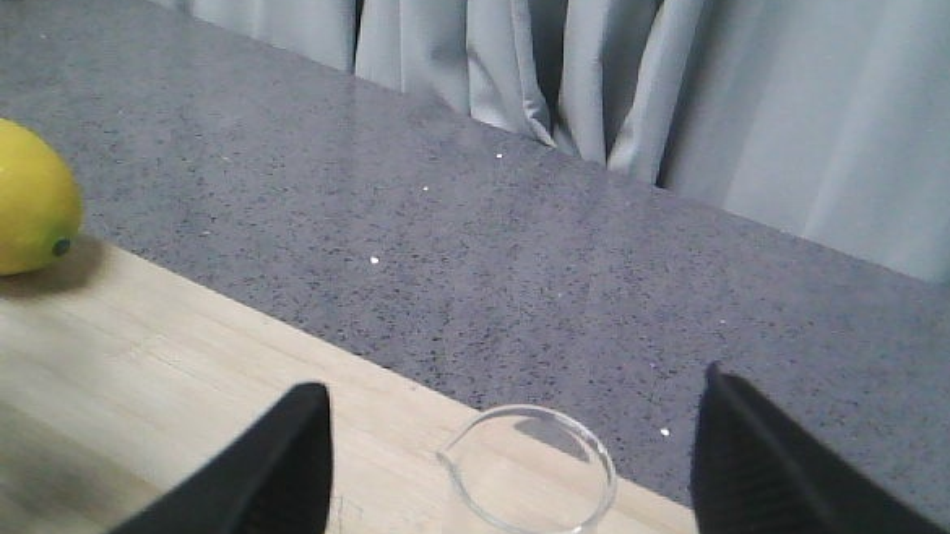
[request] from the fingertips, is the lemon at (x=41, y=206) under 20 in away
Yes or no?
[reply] Yes.
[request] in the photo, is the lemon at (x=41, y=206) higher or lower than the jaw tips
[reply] Higher.
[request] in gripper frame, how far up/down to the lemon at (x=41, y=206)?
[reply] Down 1.6 in.
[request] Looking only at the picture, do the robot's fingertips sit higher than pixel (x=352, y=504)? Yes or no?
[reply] Yes.
